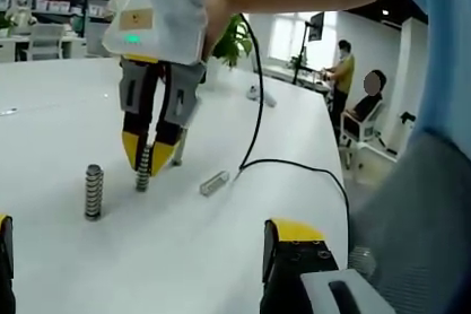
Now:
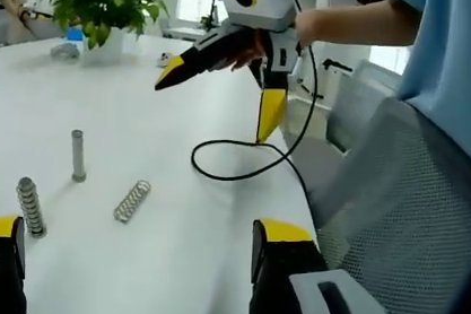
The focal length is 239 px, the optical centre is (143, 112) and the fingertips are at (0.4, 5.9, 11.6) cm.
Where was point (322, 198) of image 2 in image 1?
[360, 219]
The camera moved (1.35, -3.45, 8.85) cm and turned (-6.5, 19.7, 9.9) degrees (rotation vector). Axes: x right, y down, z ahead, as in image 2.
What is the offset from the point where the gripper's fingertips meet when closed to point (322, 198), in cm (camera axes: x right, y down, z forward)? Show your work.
In image 1: (360, 219)
Lens distortion: too large to triangulate
Depth by eye: about 21.8 cm
Right of the camera: about 22.0 cm
Down from the camera: about 10.5 cm
From the fingertips = (right, down, depth) - fingertips = (22.0, 10.5, 21.8) - (0.4, 5.9, 11.6) = (21.6, 4.6, 10.2) cm
Between the fingers? no
